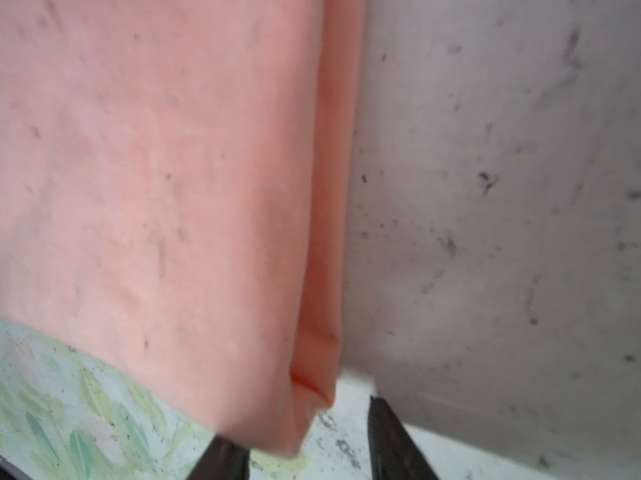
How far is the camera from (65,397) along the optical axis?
18.9 centimetres

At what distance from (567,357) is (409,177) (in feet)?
0.191

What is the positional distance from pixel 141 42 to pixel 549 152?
9.4cm

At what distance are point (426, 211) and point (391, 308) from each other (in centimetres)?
2.9

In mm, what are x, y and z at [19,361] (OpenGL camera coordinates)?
(-220, -83, -200)

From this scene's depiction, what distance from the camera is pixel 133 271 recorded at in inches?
3.27

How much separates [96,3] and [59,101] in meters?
0.030

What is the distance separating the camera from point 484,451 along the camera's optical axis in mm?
89

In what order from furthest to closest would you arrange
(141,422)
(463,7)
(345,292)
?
(141,422) → (345,292) → (463,7)

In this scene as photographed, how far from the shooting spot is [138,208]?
0.077 metres

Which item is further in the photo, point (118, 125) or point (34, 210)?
point (34, 210)

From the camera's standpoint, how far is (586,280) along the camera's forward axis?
0.069 meters

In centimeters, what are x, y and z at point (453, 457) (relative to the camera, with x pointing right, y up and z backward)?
(4.3, -6.6, -9.4)

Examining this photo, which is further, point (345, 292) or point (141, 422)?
point (141, 422)

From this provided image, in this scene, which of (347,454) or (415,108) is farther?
(347,454)

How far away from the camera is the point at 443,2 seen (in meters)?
0.064

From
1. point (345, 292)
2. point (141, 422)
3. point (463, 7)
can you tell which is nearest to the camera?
point (463, 7)

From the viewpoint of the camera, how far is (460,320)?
0.266 ft

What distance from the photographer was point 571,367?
0.245 feet

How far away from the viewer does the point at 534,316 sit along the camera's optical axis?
7.4cm

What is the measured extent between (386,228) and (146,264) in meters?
0.068

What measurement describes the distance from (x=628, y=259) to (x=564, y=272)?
0.011m

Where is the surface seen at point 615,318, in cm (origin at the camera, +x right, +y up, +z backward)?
(6.8, -1.7, -6.9)
